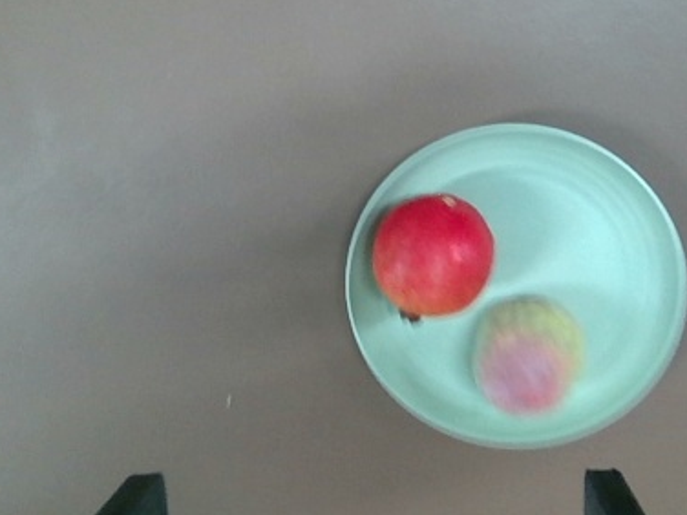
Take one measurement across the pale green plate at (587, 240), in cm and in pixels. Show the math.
Physical span ≈ 23.0 cm
Opposite edges: (517, 125), (517, 446)
Apparent span = 446 - 125 = 321 px
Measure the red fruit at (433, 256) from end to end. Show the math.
Physical span ≈ 7.4 cm
Opposite edges: (433, 196), (433, 315)
Apparent span = 315 - 196 = 119 px
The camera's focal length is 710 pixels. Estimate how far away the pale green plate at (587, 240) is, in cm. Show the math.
Distance from the camera = focal length * physical span / apparent span = 710 * 23.0 / 321 = 50.9 cm
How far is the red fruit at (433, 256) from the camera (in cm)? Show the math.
Distance from the camera = focal length * physical span / apparent span = 710 * 7.4 / 119 = 44.2 cm
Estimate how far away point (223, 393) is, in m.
0.547
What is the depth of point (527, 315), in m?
0.465
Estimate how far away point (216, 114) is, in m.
0.494
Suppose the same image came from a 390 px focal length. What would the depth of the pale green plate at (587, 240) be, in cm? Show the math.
Distance from the camera = focal length * physical span / apparent span = 390 * 23.0 / 321 = 27.9 cm
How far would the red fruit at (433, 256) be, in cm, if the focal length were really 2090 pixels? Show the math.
Distance from the camera = focal length * physical span / apparent span = 2090 * 7.4 / 119 = 130.0 cm
